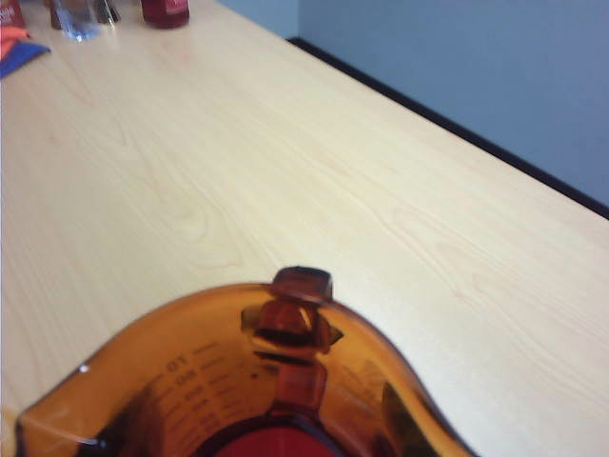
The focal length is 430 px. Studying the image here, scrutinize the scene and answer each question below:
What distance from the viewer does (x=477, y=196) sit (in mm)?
532

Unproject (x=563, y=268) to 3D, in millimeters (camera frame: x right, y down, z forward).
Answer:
(267, 43, 457)

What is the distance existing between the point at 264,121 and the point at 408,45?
1.502 metres

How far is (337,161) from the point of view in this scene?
56.8cm

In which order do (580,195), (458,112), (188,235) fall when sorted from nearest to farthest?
(188,235) < (580,195) < (458,112)

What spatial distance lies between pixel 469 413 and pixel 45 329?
36.1 centimetres

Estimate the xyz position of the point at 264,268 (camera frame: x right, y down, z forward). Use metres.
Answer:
(-0.046, 0.041, 0.435)

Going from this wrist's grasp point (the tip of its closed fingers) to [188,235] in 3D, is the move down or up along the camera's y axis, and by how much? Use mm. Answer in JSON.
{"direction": "up", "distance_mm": 28}

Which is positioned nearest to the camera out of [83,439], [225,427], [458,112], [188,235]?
[83,439]

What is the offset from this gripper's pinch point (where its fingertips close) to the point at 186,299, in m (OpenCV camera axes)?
(-0.107, 0.031, 0.310)

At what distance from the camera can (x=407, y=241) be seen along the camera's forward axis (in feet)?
1.551

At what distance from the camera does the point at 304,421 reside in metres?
0.096

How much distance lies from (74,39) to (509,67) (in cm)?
140.3

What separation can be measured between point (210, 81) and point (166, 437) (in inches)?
27.14

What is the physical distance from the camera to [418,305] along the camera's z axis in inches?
16.29

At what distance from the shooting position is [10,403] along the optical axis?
1.082 feet

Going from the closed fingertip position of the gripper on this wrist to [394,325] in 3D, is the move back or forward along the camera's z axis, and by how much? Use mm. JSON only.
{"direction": "forward", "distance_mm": 301}

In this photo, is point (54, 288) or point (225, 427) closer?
point (225, 427)

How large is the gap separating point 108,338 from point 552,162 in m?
1.642

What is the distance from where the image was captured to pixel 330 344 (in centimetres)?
8.2

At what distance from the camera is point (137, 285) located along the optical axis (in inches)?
16.28

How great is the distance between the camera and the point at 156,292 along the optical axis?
1.339 feet

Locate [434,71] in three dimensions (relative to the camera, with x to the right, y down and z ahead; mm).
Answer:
(526, -657, 1838)

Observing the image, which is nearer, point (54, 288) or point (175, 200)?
point (54, 288)

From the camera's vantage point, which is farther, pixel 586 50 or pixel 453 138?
pixel 586 50

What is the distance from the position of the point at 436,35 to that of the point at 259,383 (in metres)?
1.924

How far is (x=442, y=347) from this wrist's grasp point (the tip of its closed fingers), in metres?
0.321
